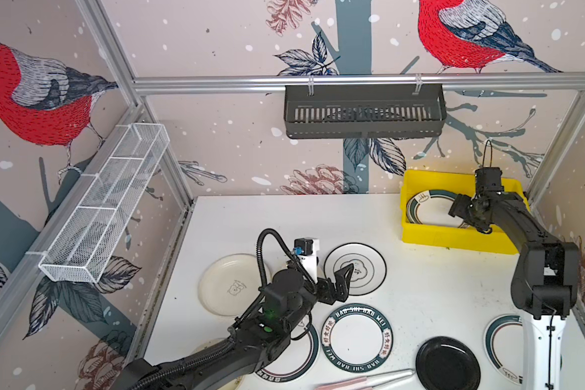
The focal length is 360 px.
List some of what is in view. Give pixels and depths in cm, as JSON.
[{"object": "black hanging wire basket", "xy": [312, 115], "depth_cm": 96.7}, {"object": "pink white utensil", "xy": [319, 389], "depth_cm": 81.8}, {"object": "plate green rim red text", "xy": [357, 337], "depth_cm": 91.4}, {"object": "white wire mesh basket", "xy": [106, 195], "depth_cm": 82.2}, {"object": "aluminium frame top bar", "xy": [281, 87], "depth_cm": 94.2}]
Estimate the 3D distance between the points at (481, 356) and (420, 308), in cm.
18.6
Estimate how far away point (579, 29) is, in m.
0.884
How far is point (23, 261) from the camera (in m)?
0.635
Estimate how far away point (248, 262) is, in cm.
109.1
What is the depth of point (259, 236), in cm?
62.5
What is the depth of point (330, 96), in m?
0.982
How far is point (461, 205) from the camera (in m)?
1.014
